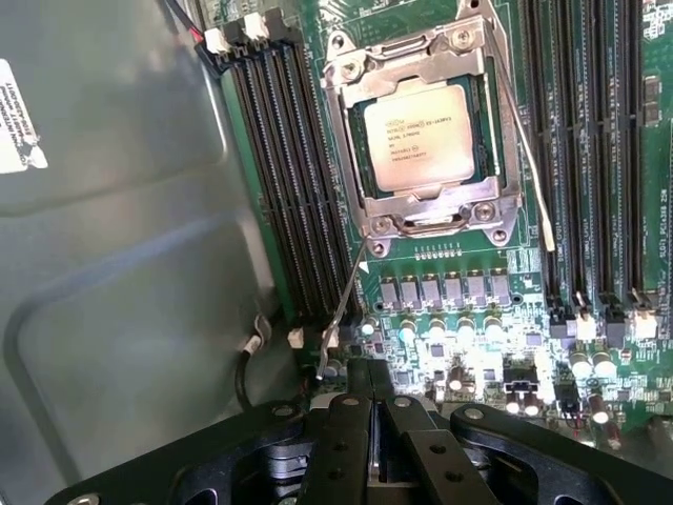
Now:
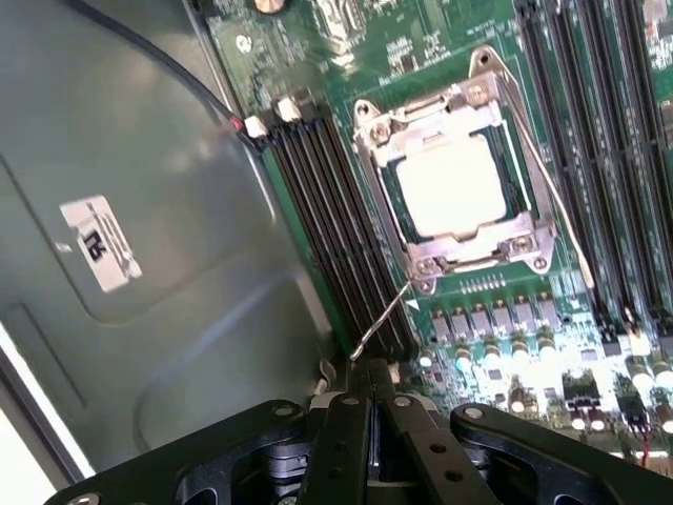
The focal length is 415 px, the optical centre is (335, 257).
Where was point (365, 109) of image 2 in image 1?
[340, 42]
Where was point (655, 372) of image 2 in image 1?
[595, 362]
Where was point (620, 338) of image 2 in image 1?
[568, 321]
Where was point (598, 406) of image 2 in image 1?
[535, 391]
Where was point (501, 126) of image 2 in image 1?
[481, 78]
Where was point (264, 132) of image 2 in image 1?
[225, 48]
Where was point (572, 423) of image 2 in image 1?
[507, 407]
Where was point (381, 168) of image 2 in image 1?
[348, 110]
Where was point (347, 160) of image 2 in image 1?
[313, 97]
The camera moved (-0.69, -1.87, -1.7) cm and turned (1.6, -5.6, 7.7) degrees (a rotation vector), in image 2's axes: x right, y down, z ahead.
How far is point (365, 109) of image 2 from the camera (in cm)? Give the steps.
In image 1: (340, 42)
Lens distortion: small
Without the rotation = (340, 42) rotated by (-1.6, 5.6, -7.7) degrees = (352, 54)
Shift in y = 54 - 109 = -55 px
Pixels from centre = 54 - 257 = -203 px
Depth = (focal length * move down - pixels from centre * move ahead) / shift = (415 * (-1.87) - (-203) * (-1.7)) / (-55) = (-776.05 - 345.1) / (-55) = -1121.15 / (-55) = 20.4 cm
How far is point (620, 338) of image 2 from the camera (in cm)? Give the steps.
In image 1: (568, 321)
Lens distortion: small
Without the rotation = (568, 321) rotated by (-1.6, 5.6, -7.7) degrees = (634, 301)
Shift in y = 301 - 338 = -37 px
Pixels from centre = 301 - 257 = 44 px
Depth = (focal length * move down - pixels from centre * move ahead) / shift = (415 * (-1.87) - 44 * (-1.7)) / (-37) = (-776.05 - (-74.8)) / (-37) = -701.25 / (-37) = 19.0 cm
